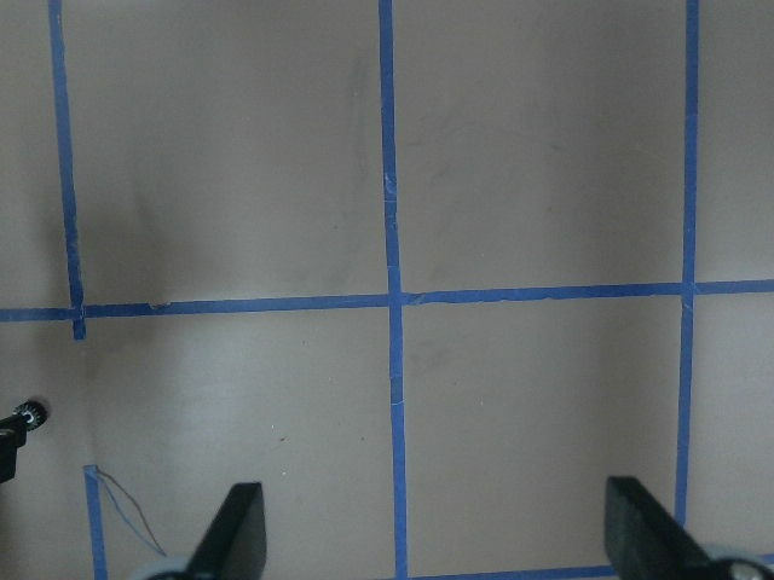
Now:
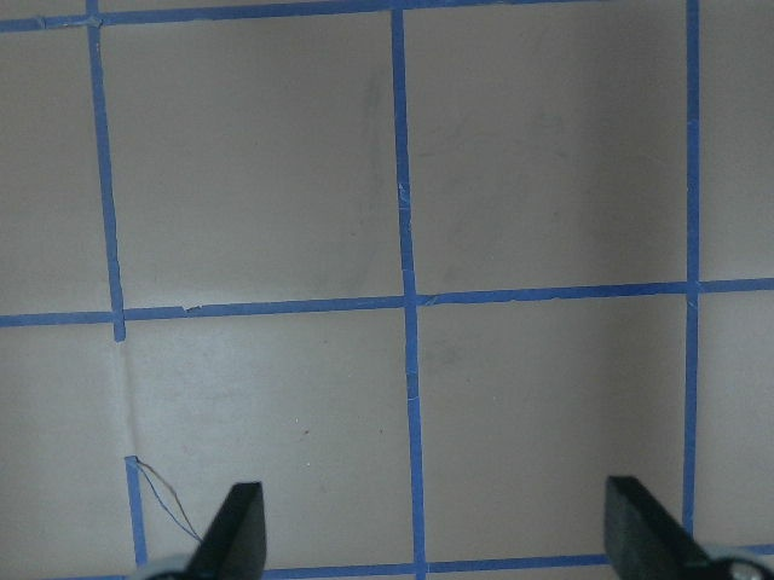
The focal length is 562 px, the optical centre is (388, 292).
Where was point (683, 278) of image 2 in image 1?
[679, 279]
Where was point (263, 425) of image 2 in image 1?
[235, 432]
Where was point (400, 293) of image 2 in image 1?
[385, 291]
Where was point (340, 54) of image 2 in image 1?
[324, 35]
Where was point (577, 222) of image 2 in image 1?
[571, 219]
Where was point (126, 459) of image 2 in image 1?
[85, 469]
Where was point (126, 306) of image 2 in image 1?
[86, 302]
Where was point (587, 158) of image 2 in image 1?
[582, 152]
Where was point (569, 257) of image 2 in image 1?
[562, 256]
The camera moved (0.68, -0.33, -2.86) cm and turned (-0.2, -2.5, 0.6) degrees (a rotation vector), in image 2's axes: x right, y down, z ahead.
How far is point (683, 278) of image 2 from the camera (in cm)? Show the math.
Match in image 1: (679, 279)
Lens distortion: small
Without the rotation = (679, 279) rotated by (0.2, 2.5, -0.6) degrees = (711, 273)
Disparity in x = 711 - 683 = 28 px
Pixels from centre = 711 - 388 = 323 px
Depth = (focal length * move right - pixels from centre * move ahead) / disparity = (562 * 0.68 - 323 * (-2.86)) / 28 = (382.16 - (-923.78)) / 28 = 1305.94 / 28 = 46.6 cm
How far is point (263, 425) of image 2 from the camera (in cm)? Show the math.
Match in image 1: (235, 432)
Lens distortion: small
Without the rotation = (235, 432) rotated by (0.2, 2.5, -0.6) degrees = (263, 430)
Disparity in y = 430 - 425 = 5 px, too small to triangulate
Depth ≈ 48.5 cm
